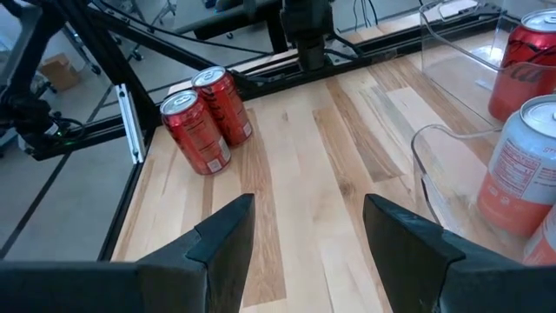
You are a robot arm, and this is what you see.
**Does reaching the round aluminium lid located at (182, 99) mean moving the hand left or right?**
Left.

**How much approach distance remains between the fingertips and the round aluminium lid located at (182, 99)?**
29.7 cm.

**teleop check: sideways distance from claw to the cylindrical red can located at (188, 121)?**
Left 13.6 cm.

**From the tips of the fingers, how far forward along the approach axis is the cylindrical red can located at (188, 121)?**
27.3 cm.

